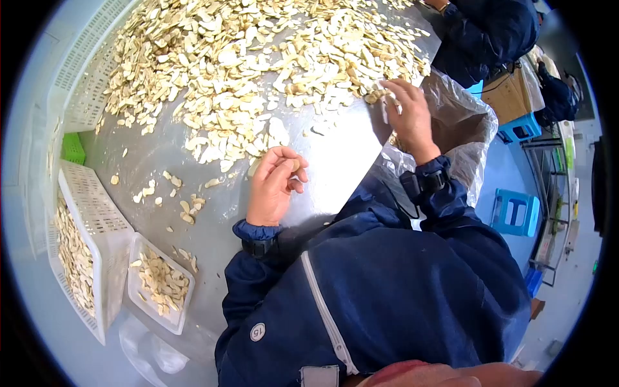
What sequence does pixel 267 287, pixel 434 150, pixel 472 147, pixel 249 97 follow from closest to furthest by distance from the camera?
pixel 267 287 < pixel 434 150 < pixel 249 97 < pixel 472 147

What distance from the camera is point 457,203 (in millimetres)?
298

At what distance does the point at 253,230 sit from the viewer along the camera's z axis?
12.49 inches

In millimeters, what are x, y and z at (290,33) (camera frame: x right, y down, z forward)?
(-33, -357, 362)

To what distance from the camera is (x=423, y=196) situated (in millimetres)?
340

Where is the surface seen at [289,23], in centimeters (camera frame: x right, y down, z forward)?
(-3.6, -39.3, 35.6)

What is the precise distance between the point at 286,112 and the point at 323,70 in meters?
0.122

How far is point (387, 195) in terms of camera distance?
0.450 metres

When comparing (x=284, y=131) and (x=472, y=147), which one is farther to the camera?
(x=472, y=147)

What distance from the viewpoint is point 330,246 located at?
0.869 feet

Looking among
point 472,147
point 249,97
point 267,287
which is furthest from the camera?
point 472,147

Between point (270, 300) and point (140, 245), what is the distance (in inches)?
15.25

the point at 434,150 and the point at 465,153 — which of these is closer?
the point at 434,150

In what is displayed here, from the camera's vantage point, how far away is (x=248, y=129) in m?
0.361

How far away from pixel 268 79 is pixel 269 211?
0.888ft

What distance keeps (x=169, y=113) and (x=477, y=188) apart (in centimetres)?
85.4

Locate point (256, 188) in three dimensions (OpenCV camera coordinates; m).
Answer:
(-0.076, 0.003, 0.308)

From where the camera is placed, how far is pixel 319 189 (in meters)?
0.384

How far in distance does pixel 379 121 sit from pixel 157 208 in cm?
54.1

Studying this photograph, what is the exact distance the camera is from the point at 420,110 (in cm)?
29.5

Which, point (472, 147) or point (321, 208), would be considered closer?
point (321, 208)

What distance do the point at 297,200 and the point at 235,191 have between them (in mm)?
125

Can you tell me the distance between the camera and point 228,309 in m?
0.307
